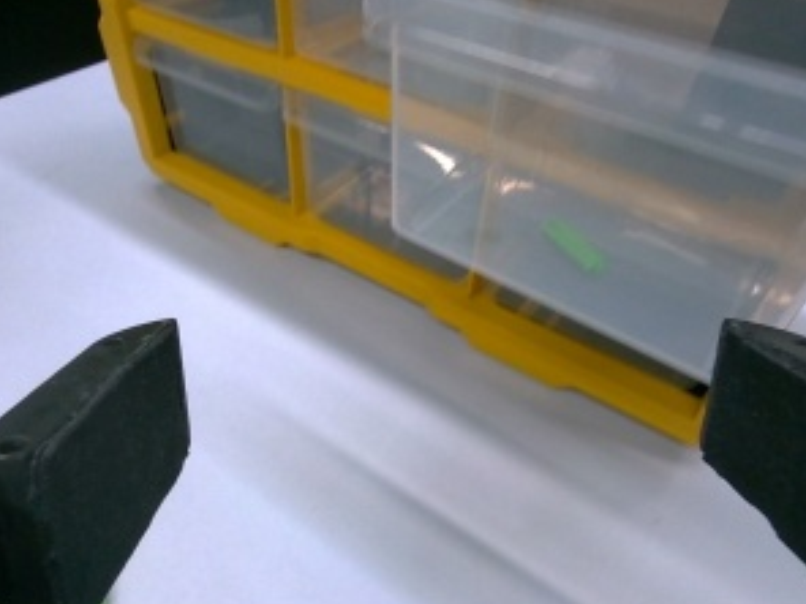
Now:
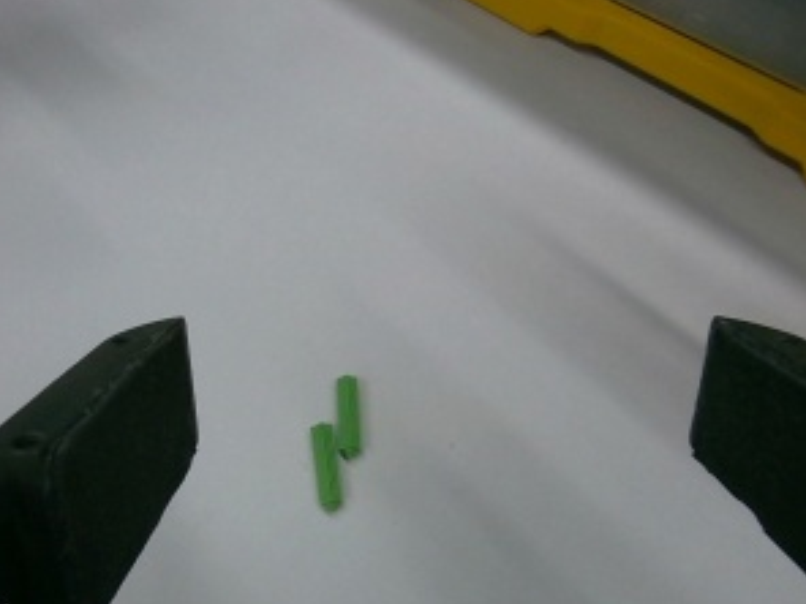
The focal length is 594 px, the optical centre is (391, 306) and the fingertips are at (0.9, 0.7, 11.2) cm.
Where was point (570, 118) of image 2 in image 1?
[301, 311]
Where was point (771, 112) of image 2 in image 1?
[430, 297]
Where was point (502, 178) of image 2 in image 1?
[246, 366]
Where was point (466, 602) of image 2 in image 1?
out of view
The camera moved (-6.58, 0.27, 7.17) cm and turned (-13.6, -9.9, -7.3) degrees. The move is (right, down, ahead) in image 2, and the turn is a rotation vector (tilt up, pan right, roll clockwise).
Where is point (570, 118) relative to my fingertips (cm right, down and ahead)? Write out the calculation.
In image 1: (301, 311)
Lens distortion: small
With the camera's turn undone = (301, 311) rotated by (13.6, 9.9, 7.3) degrees = (413, 163)
Disparity in x = 413 - 570 = -157 px
Pixels from centre = 413 - 391 = 22 px
Depth = (focal length * move right - pixels from centre * move ahead) / disparity = (594 * (-6.58) - 22 * 7.17) / (-157) = (-3908.52 - 157.74) / (-157) = -4066.26 / (-157) = 25.9 cm
Right of the camera = (x - centre x) * depth / focal length = (570 - 391) * 25.9 / 594 = 7.8 cm
Down from the camera = (y - centre y) * depth / focal length = (118 - 306) * 25.9 / 594 = -8.2 cm
Offset = (right, down, depth) - fingertips = (7.8, -8.2, 25.9) - (0.9, 0.7, 11.2) = (6.9, -8.9, 14.7) cm
If I closed now, would that point be between the fingertips? no
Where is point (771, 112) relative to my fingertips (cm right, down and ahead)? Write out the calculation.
In image 1: (430, 297)
Lens distortion: small
With the camera's turn undone = (430, 297) rotated by (13.6, 9.9, 7.3) degrees = (549, 163)
Disparity in x = 549 - 771 = -222 px
Pixels from centre = 549 - 391 = 158 px
Depth = (focal length * move right - pixels from centre * move ahead) / disparity = (594 * (-6.58) - 158 * 7.17) / (-222) = (-3908.52 - 1132.86) / (-222) = -5041.38 / (-222) = 22.7 cm
Right of the camera: about 14.7 cm
Down from the camera: about -7.5 cm
Offset = (right, down, depth) - fingertips = (14.7, -7.5, 22.7) - (0.9, 0.7, 11.2) = (13.8, -8.2, 11.5) cm
If I closed now, would that point be between the fingertips? no
